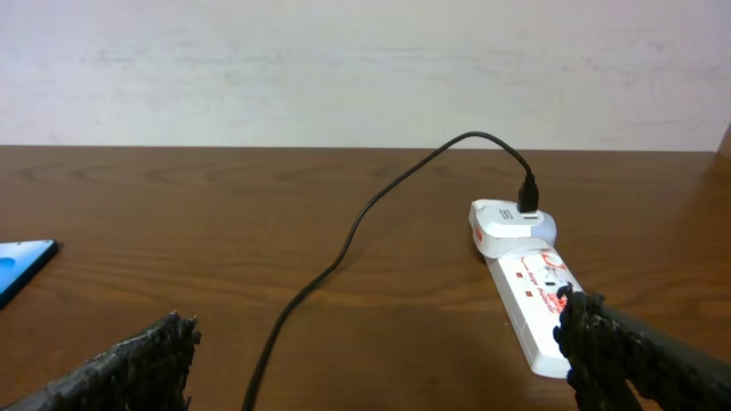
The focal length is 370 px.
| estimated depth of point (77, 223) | 17 in. |
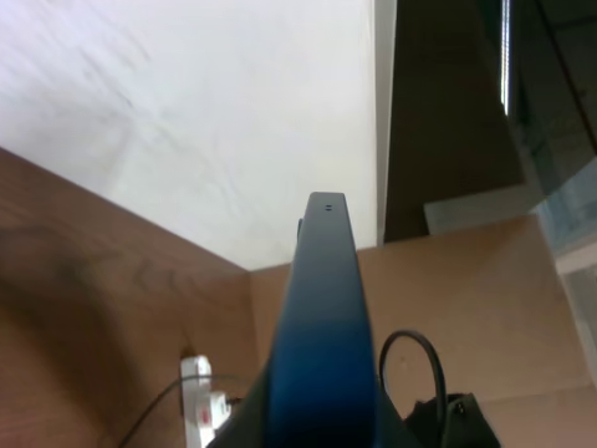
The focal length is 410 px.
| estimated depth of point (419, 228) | 41 in. |
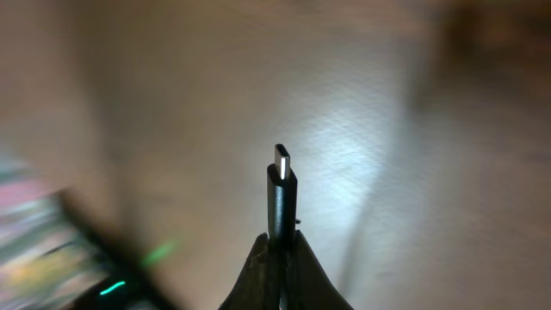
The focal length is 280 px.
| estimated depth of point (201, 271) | 12 in. |
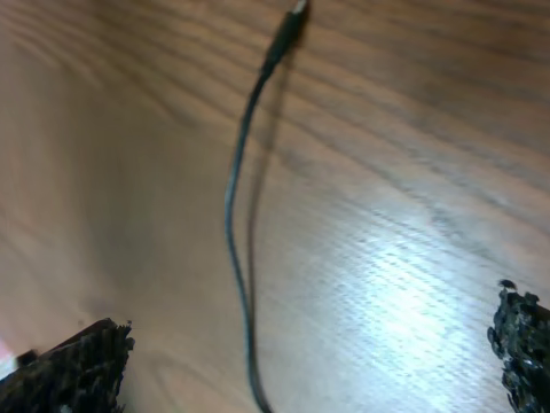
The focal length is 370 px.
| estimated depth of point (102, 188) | 12 in. |
